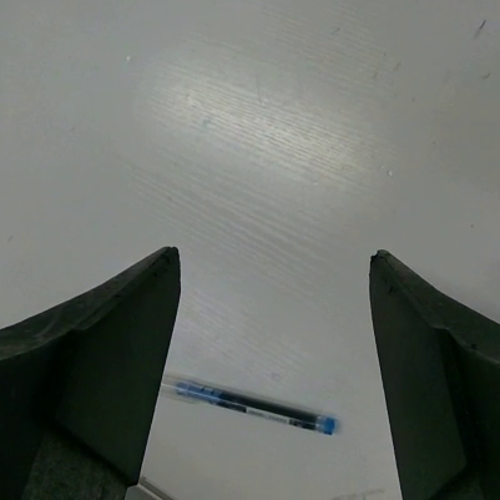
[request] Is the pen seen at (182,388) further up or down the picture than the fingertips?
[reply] Down
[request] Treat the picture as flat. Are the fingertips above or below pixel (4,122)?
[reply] Below
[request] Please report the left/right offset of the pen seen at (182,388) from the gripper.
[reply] Left: 70 mm
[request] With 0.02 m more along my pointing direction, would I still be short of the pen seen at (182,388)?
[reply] Yes
